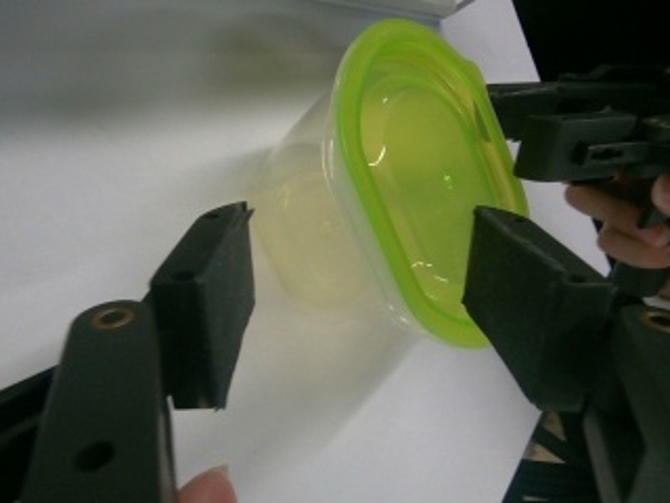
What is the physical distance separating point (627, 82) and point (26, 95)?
0.235 metres

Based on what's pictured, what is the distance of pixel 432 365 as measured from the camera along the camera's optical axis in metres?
0.222

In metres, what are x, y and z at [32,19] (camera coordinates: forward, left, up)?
(0.120, 0.081, 0.062)

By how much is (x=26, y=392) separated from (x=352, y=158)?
72mm

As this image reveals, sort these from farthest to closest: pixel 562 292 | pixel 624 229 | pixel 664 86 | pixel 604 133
pixel 624 229
pixel 664 86
pixel 604 133
pixel 562 292

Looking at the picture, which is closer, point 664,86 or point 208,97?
point 208,97

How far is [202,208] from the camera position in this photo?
0.147m

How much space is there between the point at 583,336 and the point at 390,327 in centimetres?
12.9

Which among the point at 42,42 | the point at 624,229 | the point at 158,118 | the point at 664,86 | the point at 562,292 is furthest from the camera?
the point at 624,229

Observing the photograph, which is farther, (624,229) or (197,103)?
(624,229)

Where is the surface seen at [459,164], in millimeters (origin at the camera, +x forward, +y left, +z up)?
(166, -45, 32)

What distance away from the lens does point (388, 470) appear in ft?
0.605

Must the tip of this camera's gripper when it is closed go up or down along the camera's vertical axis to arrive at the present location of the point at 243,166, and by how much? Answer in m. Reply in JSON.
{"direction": "up", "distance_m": 0.026}

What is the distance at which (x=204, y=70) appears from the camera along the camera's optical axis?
159 mm

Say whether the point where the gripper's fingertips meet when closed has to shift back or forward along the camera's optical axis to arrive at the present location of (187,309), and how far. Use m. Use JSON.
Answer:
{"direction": "back", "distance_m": 0.035}

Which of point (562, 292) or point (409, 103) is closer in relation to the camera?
point (562, 292)

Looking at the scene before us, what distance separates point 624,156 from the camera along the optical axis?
6.66 inches

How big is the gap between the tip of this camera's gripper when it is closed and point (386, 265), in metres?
0.012

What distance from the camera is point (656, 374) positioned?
6.1cm

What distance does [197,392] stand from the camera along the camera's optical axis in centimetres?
7.9

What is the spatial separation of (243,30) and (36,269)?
119 mm

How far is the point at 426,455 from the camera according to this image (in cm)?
20.4

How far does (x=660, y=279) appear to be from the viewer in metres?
0.239

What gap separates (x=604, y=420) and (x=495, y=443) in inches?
7.73

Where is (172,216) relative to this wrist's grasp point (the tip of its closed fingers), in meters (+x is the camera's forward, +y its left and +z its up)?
(0.031, 0.053, 0.006)

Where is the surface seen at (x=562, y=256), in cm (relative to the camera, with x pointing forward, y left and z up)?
(8.5, -4.2, -0.1)

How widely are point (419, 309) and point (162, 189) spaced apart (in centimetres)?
8.5
